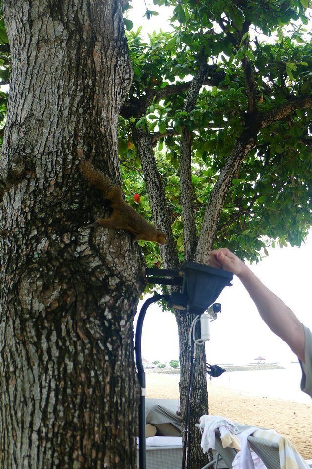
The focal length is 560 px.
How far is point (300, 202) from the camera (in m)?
5.018
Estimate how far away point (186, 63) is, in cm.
448.9
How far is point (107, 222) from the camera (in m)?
1.964
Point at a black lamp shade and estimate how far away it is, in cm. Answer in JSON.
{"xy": [203, 285], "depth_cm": 193.8}
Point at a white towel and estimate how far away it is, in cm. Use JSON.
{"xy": [211, 428], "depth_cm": 382.1}
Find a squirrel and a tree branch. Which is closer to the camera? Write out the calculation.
Squirrel: at (120, 207), depth ≈ 199.3 cm
Tree branch: at (187, 165), depth ≈ 443.5 cm
Depths: 199.3 < 443.5
Answer: squirrel
